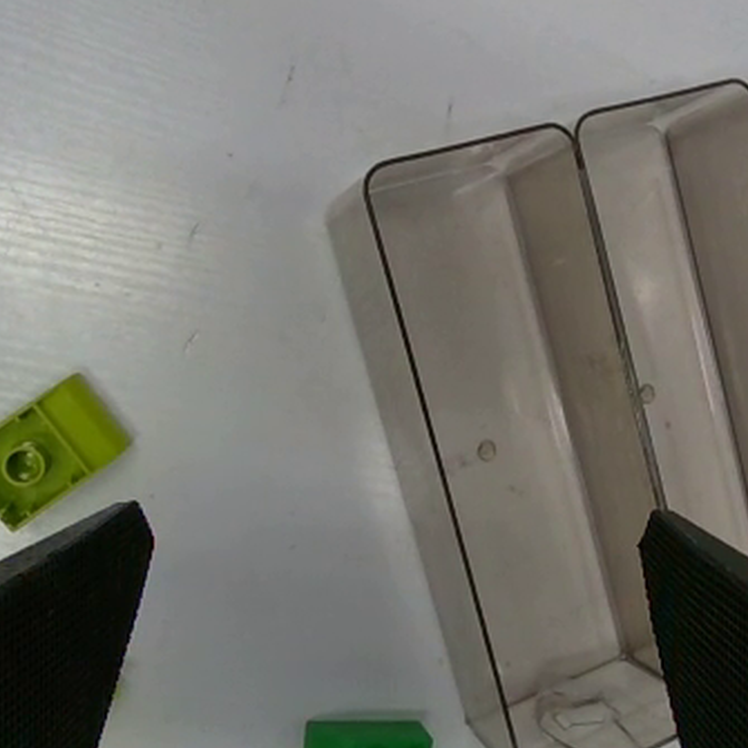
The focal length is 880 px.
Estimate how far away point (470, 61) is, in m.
0.349
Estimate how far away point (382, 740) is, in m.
0.334
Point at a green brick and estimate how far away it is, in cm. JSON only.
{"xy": [30, 461], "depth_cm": 29.4}
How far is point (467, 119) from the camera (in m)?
0.350
